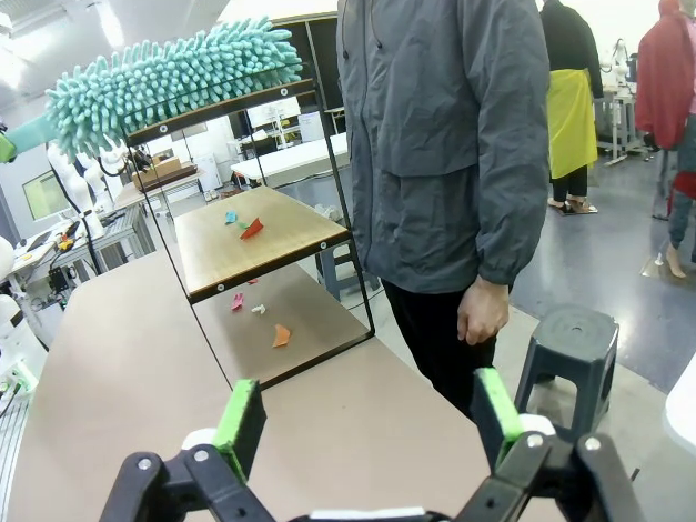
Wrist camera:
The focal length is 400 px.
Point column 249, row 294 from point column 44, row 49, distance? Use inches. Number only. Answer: 188.9
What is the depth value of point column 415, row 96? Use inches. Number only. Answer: 20.6
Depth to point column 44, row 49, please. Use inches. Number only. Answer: 124.2
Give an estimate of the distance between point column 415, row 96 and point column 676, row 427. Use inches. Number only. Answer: 20.5
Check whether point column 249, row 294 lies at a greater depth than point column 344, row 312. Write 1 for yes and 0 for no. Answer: 1
